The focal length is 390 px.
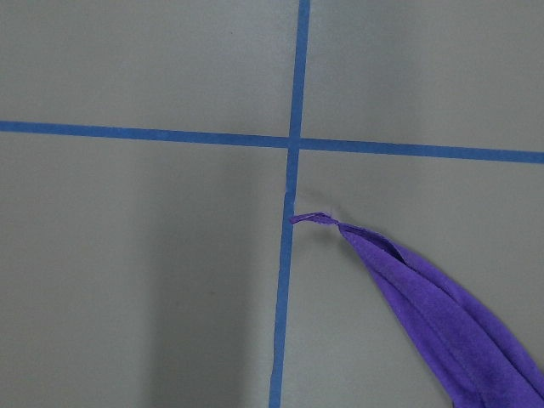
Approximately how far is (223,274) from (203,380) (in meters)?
0.10

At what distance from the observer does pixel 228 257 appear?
35.4cm

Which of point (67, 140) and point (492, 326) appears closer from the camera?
point (492, 326)

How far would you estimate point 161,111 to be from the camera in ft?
1.18

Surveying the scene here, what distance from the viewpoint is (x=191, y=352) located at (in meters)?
0.35

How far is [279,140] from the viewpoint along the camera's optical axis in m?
0.35

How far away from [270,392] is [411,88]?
0.982 feet

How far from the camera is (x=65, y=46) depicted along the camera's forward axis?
0.36 metres

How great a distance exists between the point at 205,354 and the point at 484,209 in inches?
11.03

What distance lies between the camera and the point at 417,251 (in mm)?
350

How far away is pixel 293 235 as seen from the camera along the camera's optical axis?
35.3cm

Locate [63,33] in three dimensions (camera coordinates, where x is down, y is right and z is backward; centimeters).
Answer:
(-15.8, -19.5, -36.5)

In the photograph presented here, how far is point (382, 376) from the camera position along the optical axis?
348mm

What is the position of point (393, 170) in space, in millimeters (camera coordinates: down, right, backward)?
(-29, 109, -351)

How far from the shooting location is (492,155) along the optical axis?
347 mm

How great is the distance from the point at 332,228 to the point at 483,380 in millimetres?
179

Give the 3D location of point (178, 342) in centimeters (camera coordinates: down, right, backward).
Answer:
(12.7, -8.5, -35.4)

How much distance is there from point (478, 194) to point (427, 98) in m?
0.10

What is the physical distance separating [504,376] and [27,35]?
1.713ft
